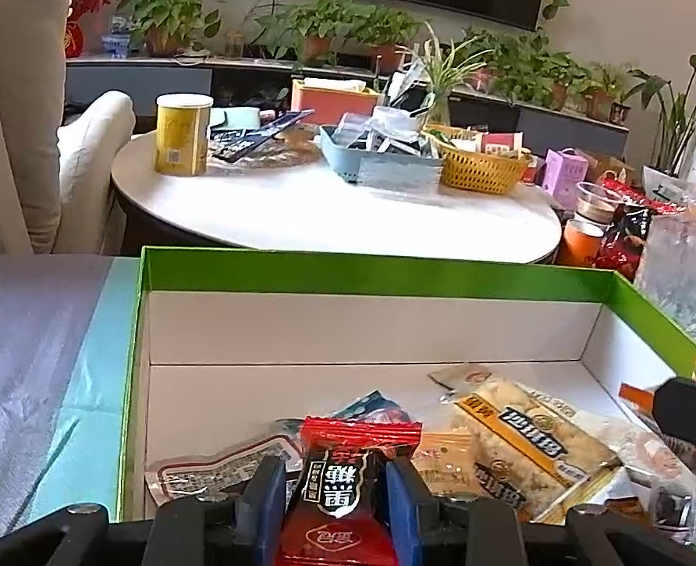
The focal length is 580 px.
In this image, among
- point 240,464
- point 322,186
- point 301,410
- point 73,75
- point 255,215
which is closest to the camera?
point 240,464

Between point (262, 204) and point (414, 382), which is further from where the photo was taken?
point (262, 204)

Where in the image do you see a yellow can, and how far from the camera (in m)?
(182, 133), 0.839 m

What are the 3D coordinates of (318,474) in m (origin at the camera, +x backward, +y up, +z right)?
(-0.144, -0.049, -0.007)

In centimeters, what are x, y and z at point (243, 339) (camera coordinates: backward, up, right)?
(-29.6, -2.9, -5.3)

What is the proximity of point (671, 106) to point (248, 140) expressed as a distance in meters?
2.73

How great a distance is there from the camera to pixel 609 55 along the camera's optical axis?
2.65 meters

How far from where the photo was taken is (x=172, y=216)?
2.362 ft

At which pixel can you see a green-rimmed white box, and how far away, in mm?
[376,274], 300 mm

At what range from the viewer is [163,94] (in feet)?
6.99

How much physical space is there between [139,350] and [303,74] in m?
2.17

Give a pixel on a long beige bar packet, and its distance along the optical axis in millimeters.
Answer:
[526, 437], 230 millimeters

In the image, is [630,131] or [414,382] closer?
[414,382]

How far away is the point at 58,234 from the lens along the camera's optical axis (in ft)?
2.15

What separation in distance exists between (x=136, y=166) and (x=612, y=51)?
2646mm

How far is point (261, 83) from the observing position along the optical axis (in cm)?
220.8

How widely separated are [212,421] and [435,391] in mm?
122

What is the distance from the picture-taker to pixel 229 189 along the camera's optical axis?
0.83 metres

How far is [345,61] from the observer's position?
234.0 cm

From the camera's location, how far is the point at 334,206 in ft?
2.68

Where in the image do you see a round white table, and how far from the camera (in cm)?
[330,211], 79.9 cm
